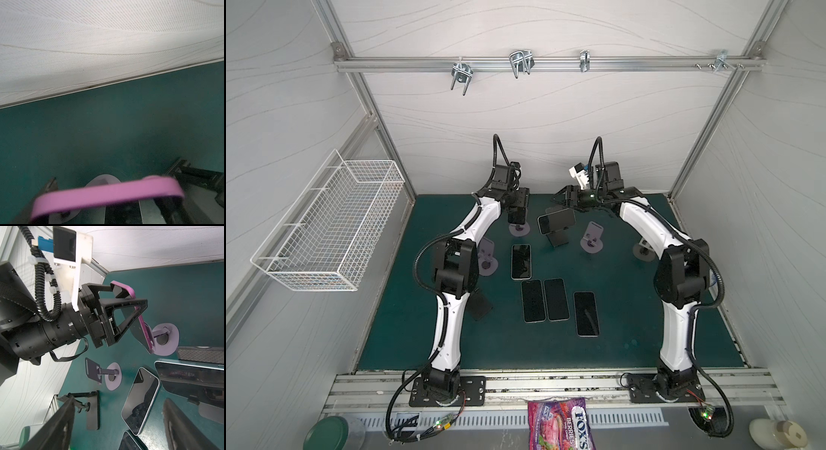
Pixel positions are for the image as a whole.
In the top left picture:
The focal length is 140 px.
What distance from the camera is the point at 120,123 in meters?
0.275

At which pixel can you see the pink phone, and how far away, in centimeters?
[107,195], 5.9 centimeters

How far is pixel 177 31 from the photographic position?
23.8cm

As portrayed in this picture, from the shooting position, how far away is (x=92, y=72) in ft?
0.888

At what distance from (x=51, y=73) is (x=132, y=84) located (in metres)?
0.170

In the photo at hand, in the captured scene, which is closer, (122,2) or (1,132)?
(122,2)

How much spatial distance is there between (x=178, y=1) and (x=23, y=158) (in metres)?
0.330

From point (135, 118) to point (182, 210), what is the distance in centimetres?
21.4

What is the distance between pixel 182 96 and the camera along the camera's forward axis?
31.1 cm

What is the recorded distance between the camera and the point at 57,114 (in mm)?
268

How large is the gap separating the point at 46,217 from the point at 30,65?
0.201 meters

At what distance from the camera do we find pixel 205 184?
0.164 m

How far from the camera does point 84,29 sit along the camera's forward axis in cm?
17.9

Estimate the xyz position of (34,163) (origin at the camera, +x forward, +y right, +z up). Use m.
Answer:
(0.234, -0.133, -0.083)

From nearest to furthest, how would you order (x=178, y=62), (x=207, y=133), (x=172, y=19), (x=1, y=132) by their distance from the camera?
(x=172, y=19) → (x=1, y=132) → (x=207, y=133) → (x=178, y=62)

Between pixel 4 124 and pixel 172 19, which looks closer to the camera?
pixel 172 19

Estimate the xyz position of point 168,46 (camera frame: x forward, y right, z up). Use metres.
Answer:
(0.269, 0.111, 0.121)

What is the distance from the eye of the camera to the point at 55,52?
198 mm
